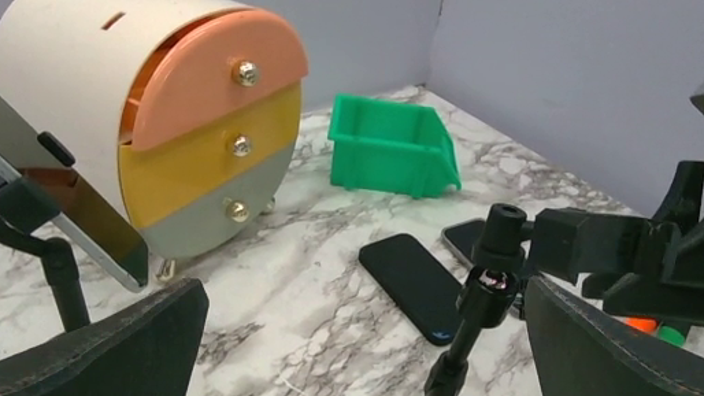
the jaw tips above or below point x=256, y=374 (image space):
Above
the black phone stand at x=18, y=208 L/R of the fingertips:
Left
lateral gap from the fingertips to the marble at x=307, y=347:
0.070 metres left
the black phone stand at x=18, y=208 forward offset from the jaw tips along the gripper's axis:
0.100 metres
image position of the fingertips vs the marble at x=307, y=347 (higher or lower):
Higher
